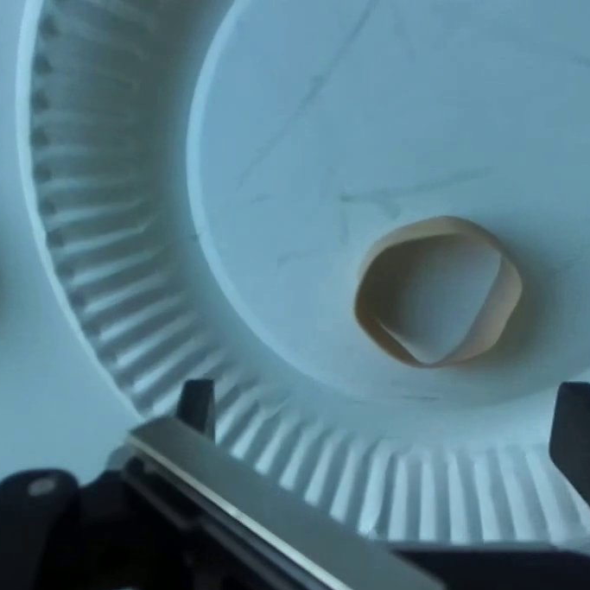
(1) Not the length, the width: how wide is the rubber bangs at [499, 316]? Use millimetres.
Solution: 44
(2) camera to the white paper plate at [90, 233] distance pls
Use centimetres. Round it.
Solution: 18
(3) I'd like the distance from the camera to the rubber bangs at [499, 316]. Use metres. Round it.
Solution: 0.18
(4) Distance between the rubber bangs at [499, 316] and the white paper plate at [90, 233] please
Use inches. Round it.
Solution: 5
